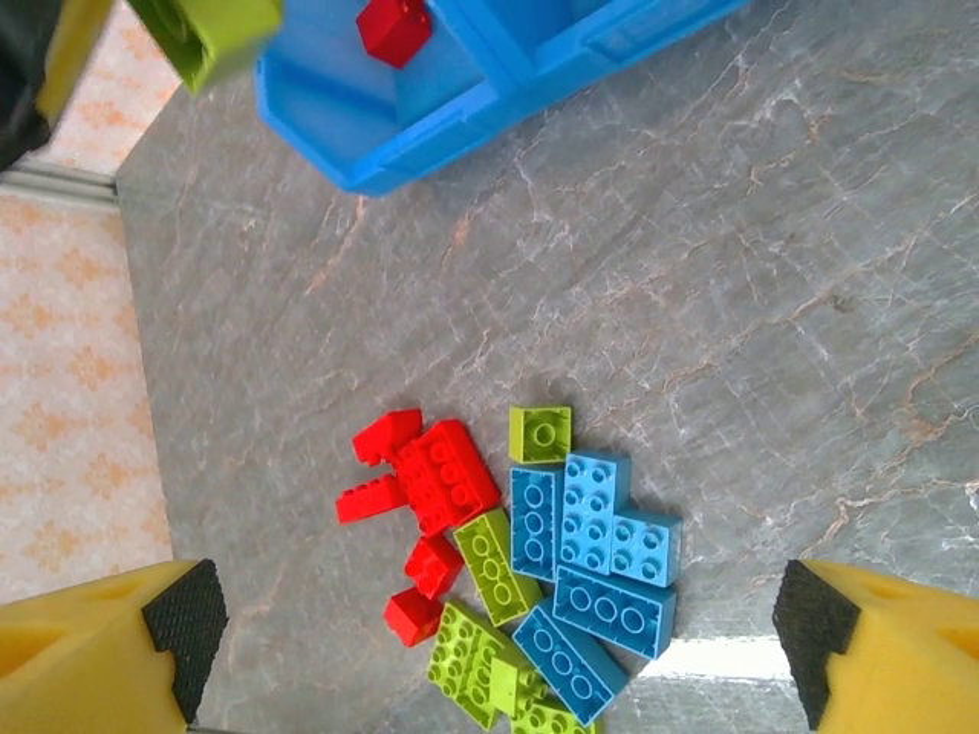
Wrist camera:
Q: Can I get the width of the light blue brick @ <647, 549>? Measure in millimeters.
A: 35 millimeters.
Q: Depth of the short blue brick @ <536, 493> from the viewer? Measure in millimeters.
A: 358 millimeters.
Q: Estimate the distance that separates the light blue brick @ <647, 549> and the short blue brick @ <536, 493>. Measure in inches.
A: 3.0 inches.
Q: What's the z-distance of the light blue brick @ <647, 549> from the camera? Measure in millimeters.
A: 307 millimeters.
